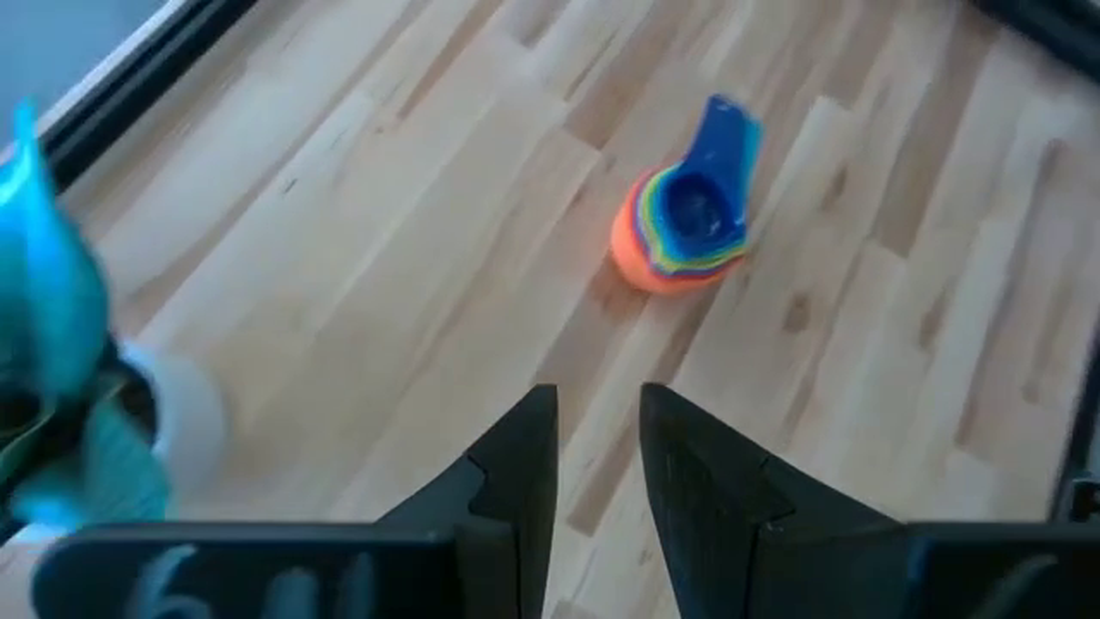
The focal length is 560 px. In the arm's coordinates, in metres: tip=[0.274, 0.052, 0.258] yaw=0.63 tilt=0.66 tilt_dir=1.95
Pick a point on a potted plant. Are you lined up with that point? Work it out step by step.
Potted plant: at (112, 413)
Going straight down, the gripper lands at: (494, 460)
Error right in the image ≈ -0.137 m
Error up in the image ≈ 0.007 m
Image right, in the arm's axes = (cos(yaw), sin(yaw)) = (cos(0.63), sin(0.63)) = (0.808, 0.589)
Image up, in the arm's axes = (-sin(yaw), cos(yaw)) = (-0.589, 0.808)
Move = error right × image right + error up × image up = -0.137 × (0.808, 0.589) + 0.007 × (-0.589, 0.808) = (-0.115, -0.075) m
Goal = tip + move = (0.274, 0.052) + (-0.115, -0.075) = (0.159, -0.023) m
Length of the move = √((-0.115)² + (-0.075)²) = 0.137 m
Lined up (within 0.02 m)? 0.137 ≥ 0.02, so no
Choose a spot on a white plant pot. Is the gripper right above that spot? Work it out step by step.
White plant pot: at (193, 422)
Going straight down, the gripper lands at: (494, 460)
Error right in the image ≈ -0.166 m
Error up in the image ≈ 0.017 m
Image right, in the arm's axes = (cos(yaw), sin(yaw)) = (cos(0.63), sin(0.63)) = (0.808, 0.589)
Image up, in the arm's axes = (-sin(yaw), cos(yaw)) = (-0.589, 0.808)
Move = error right × image right + error up × image up = -0.166 × (0.808, 0.589) + 0.017 × (-0.589, 0.808) = (-0.144, -0.084) m
Goal = tip + move = (0.274, 0.052) + (-0.144, -0.084) = (0.130, -0.032) m
Length of the move = √((-0.144)² + (-0.084)²) = 0.167 m
Lined up (within 0.02 m)? 0.167 ≥ 0.02, so no
